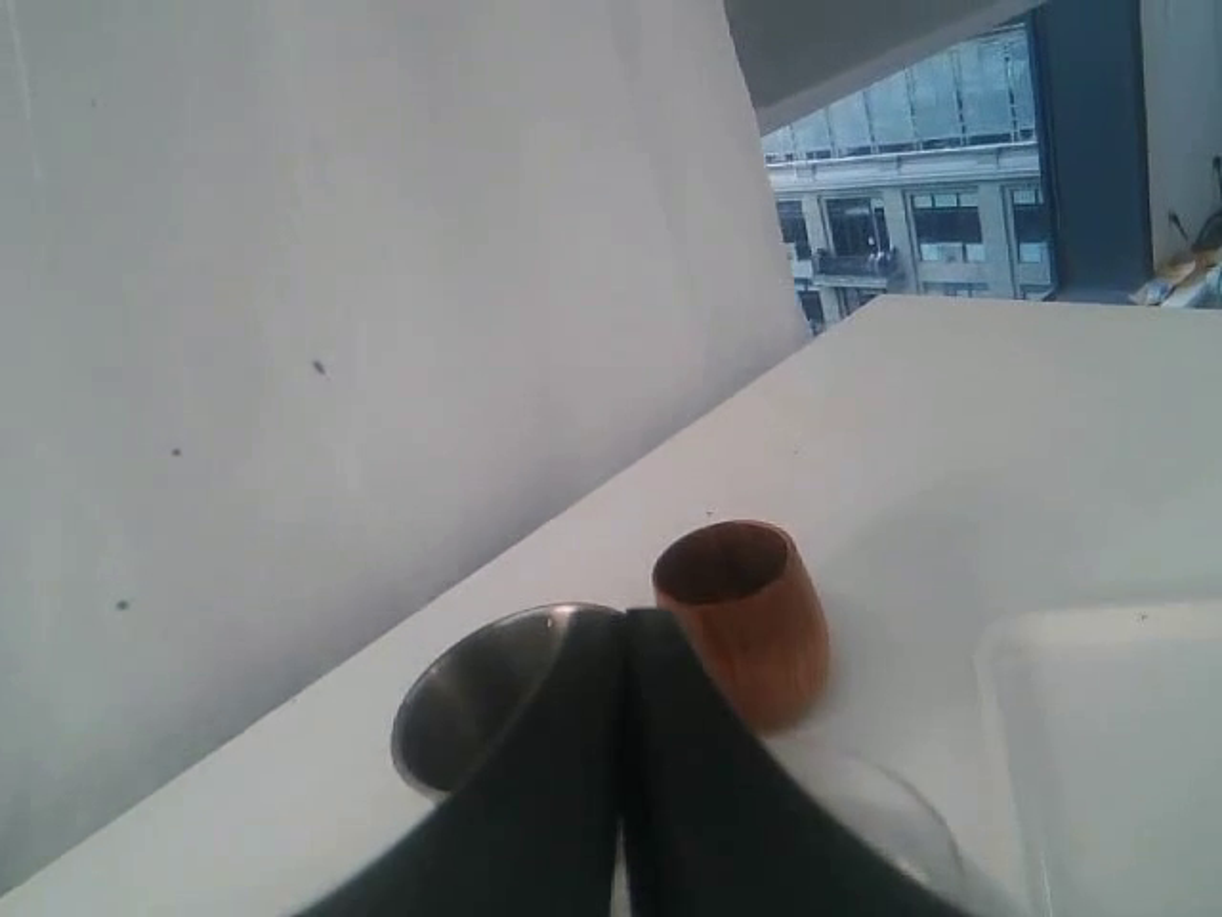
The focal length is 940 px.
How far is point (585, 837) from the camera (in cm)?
6.9
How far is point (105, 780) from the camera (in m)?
0.512
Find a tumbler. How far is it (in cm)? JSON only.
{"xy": [470, 696], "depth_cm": 35.0}
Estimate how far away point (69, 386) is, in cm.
51.7
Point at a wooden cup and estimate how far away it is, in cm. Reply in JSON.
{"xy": [743, 614], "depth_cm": 41.0}
